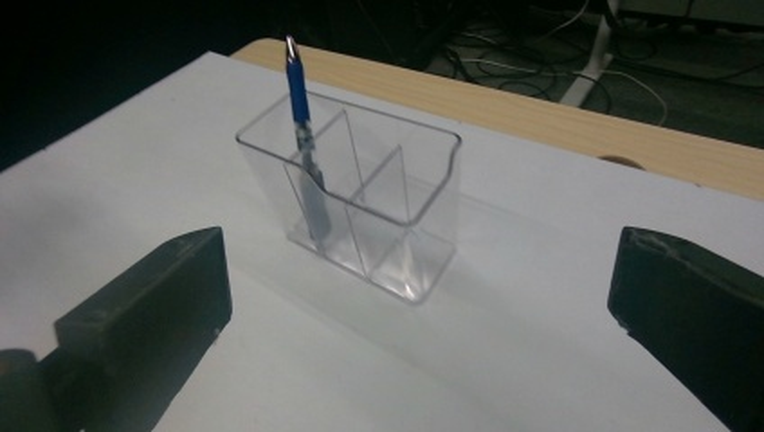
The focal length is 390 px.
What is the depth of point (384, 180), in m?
0.263
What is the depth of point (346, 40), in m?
1.625
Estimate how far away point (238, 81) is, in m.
0.501
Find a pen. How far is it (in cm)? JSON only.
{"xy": [314, 206], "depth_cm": 24.1}
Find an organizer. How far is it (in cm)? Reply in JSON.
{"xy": [372, 220], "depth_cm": 20.8}
